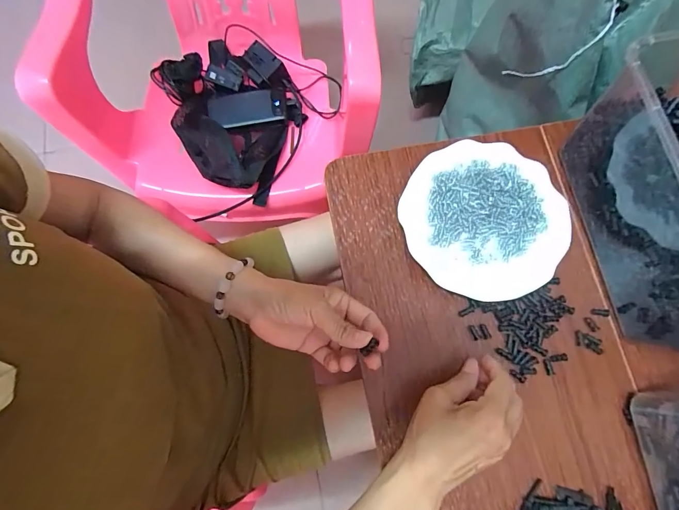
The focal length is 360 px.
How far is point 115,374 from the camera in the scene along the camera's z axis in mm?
255

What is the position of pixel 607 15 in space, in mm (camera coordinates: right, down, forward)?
(297, -266, 396)

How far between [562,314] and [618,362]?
0.074 metres

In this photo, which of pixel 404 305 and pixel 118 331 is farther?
pixel 404 305

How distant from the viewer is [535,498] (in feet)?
1.165

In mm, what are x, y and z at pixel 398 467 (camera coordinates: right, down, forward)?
(50, 179, 301)

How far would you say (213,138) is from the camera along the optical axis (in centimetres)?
61.4

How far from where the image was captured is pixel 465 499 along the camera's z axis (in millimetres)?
357

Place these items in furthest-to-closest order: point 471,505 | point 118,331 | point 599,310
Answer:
point 599,310 > point 471,505 > point 118,331

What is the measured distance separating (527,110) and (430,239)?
34.5 cm

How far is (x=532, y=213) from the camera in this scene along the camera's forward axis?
408 millimetres

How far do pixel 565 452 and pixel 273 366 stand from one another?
348mm

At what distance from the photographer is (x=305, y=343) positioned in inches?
14.38

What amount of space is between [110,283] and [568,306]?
0.450 meters

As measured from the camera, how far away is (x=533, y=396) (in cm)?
37.8

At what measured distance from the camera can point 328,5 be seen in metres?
0.954

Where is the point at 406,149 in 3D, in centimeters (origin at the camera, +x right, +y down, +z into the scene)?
(8.3, -13.0, 44.3)

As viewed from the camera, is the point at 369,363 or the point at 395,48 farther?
the point at 395,48

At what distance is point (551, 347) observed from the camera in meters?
0.390

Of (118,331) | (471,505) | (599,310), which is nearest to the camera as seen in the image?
(118,331)

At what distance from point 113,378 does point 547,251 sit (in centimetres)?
42.8

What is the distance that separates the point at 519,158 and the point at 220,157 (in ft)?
1.478

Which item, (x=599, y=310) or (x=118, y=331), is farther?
(x=599, y=310)
